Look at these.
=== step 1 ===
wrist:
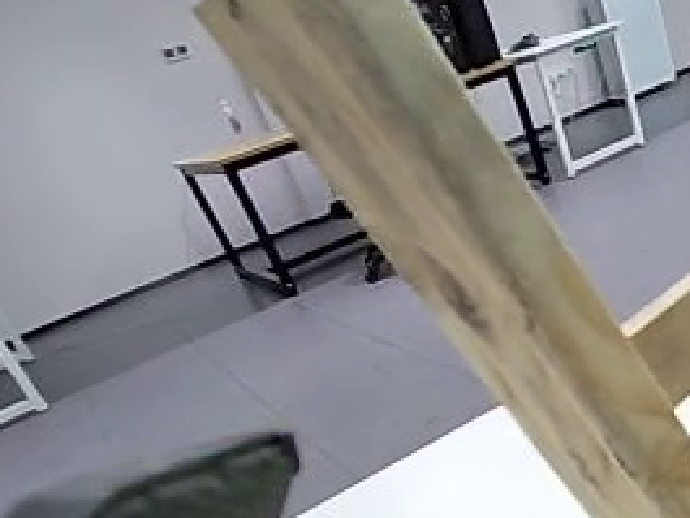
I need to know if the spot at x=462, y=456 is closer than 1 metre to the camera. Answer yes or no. yes
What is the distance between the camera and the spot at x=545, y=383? 0.164 metres
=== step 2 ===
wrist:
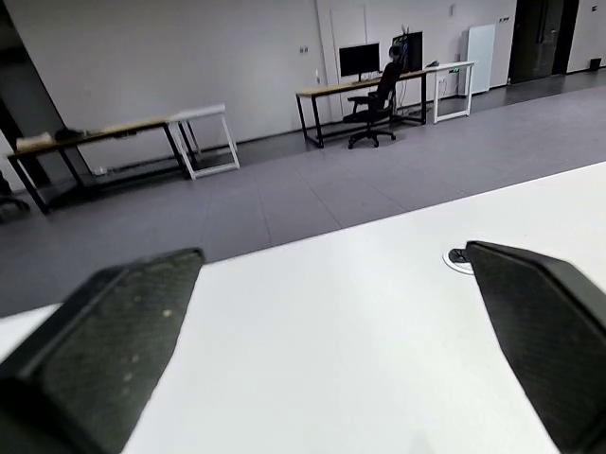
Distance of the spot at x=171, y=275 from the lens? 0.076 metres
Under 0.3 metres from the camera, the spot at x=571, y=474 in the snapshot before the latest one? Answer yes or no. yes
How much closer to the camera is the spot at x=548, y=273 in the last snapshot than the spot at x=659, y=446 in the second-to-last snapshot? 0.097 metres
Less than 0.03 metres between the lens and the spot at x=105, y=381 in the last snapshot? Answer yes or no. no
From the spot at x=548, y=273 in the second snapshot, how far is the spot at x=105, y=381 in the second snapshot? 0.092 metres
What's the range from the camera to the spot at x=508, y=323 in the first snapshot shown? 0.161 metres
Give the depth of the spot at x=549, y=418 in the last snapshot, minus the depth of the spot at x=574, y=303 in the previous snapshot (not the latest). -0.095 metres
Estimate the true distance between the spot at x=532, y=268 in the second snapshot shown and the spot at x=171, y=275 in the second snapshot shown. 0.089 metres
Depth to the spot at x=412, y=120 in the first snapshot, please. 0.152 metres
